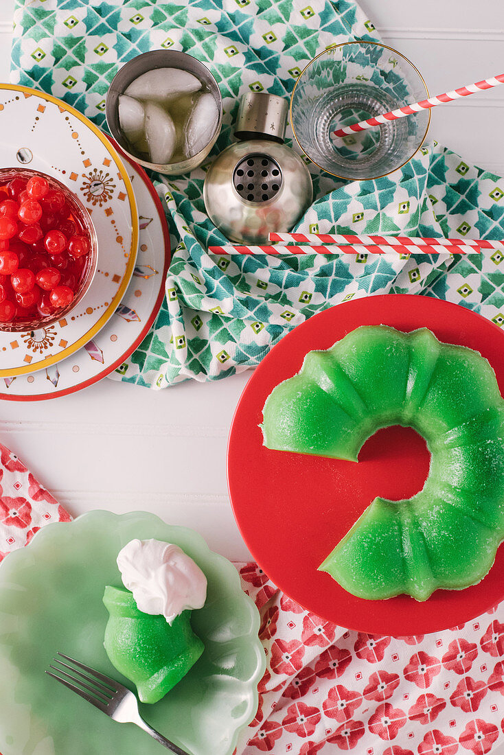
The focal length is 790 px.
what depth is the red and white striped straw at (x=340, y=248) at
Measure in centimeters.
55.2 centimeters.
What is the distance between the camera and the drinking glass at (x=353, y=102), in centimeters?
57.3 centimeters.
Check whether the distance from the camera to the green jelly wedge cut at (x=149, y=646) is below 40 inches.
Yes.
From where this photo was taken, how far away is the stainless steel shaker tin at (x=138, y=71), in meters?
0.546 meters.
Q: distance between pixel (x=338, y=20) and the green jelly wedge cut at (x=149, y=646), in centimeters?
44.9 centimeters.
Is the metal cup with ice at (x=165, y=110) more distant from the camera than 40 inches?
No.
